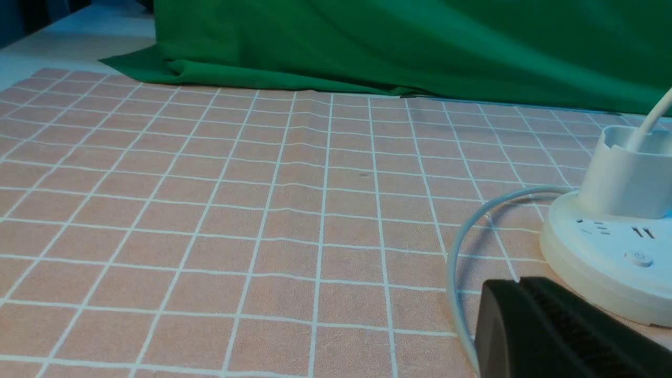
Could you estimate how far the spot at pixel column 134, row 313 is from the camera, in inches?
I'd estimate 11.9 in.
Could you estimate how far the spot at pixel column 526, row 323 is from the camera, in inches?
I'd estimate 3.8 in.
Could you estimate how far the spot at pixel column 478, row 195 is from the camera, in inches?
I'd estimate 17.5 in.
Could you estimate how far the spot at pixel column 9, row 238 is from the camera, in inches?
I'd estimate 13.8 in.
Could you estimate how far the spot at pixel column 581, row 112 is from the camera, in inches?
I'd estimate 24.9 in.
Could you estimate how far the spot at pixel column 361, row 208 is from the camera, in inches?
I'd estimate 16.3 in.
